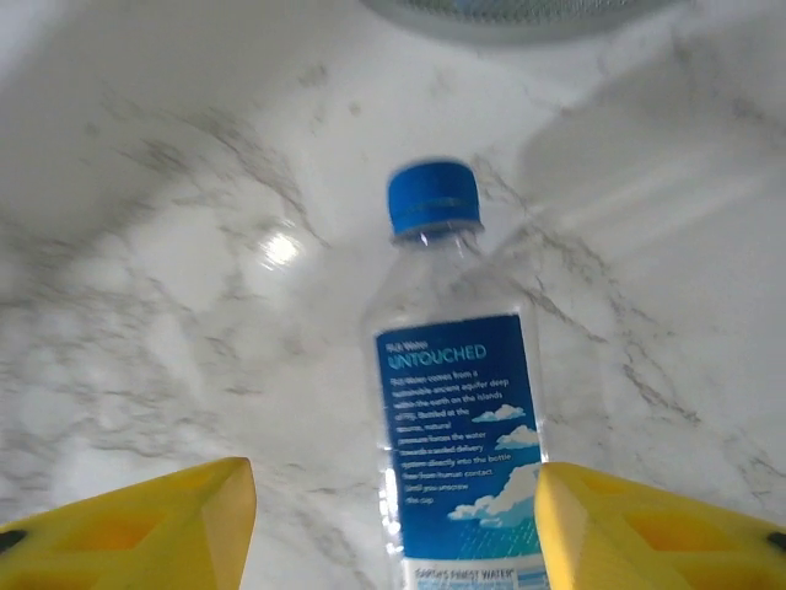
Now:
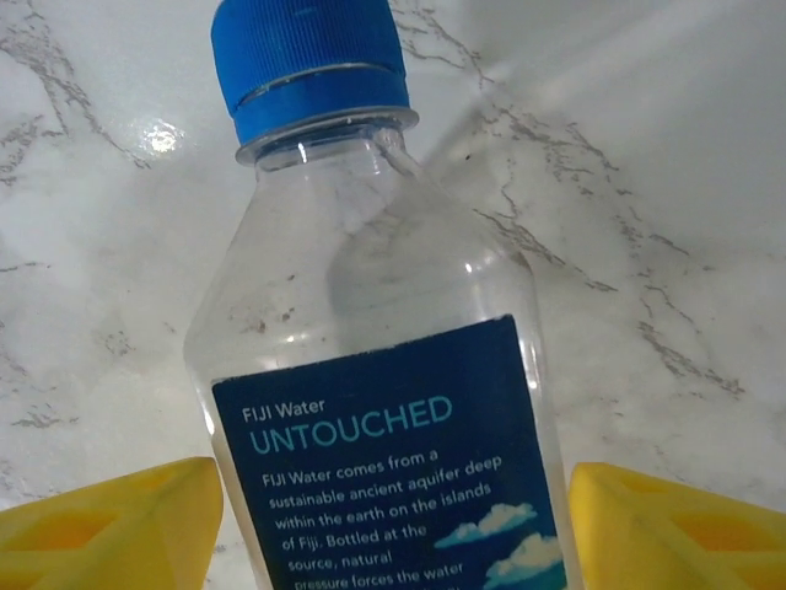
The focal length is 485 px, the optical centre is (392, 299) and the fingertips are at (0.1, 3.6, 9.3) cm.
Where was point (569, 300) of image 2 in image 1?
[575, 346]
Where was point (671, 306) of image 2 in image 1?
[645, 356]
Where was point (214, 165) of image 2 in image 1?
[366, 250]
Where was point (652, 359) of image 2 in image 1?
[633, 391]
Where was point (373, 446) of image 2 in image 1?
[447, 366]
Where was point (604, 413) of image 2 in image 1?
[599, 425]
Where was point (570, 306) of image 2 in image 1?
[576, 350]
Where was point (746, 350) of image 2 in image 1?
[700, 392]
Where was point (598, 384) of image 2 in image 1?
[595, 404]
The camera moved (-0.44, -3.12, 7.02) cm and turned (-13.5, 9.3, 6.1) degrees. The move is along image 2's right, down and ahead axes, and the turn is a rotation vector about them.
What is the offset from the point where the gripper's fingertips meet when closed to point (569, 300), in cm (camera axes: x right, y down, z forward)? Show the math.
Same point in image 1: (575, 346)
Lens distortion: small
Corrected for the turn = (575, 346) rotated by (13.5, -9.3, -6.1) degrees = (488, 217)
Disparity in y = 217 - 300 = -83 px
Pixels from centre = 217 - 299 = -82 px
Depth = (focal length · move down - pixels from centre · move ahead) / disparity = (485 · (-3.12) - (-82) · 7.02) / (-83) = (-1513.2 - (-575.64)) / (-83) = -937.56 / (-83) = 11.3 cm
Right of the camera = (x - centre x) · depth / focal length = (569 - 392) · 11.3 / 485 = 4.1 cm
Down from the camera = (y - centre y) · depth / focal length = (300 - 299) · 11.3 / 485 = 0.0 cm
Offset = (right, down, depth) - fingertips = (4.1, 0.0, 11.3) - (0.1, 3.6, 9.3) = (4.0, -3.6, 2.0) cm
Between the fingers? no
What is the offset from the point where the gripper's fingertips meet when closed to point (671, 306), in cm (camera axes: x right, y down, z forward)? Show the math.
Same point in image 1: (645, 356)
Lens distortion: small
Corrected for the turn = (645, 356) rotated by (13.5, -9.3, -6.1) degrees = (551, 220)
Disparity in x = 551 - 671 = -120 px
Pixels from centre = 551 - 392 = 159 px
Depth = (focal length · move right - pixels from centre · move ahead) / disparity = (485 · (-0.44) - 159 · 7.02) / (-120) = (-213.4 - 1116.18) / (-120) = -1329.58 / (-120) = 11.1 cm
Right of the camera = (x - centre x) · depth / focal length = (671 - 392) · 11.1 / 485 = 6.4 cm
Down from the camera = (y - centre y) · depth / focal length = (306 - 299) · 11.1 / 485 = 0.2 cm
Offset = (right, down, depth) - fingertips = (6.4, 0.2, 11.1) - (0.1, 3.6, 9.3) = (6.3, -3.4, 1.8) cm
Between the fingers? no
